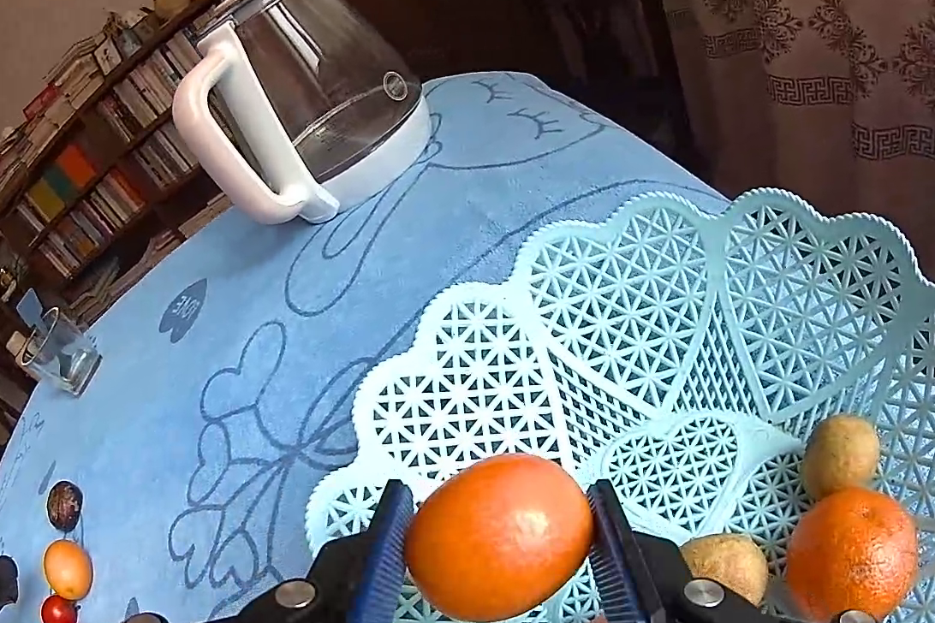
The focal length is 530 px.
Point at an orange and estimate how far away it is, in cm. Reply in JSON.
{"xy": [502, 534], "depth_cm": 9.7}
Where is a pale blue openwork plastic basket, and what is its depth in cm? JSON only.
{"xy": [664, 348], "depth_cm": 18.3}
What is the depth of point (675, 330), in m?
0.182
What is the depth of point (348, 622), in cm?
7.2
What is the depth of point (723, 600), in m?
0.072
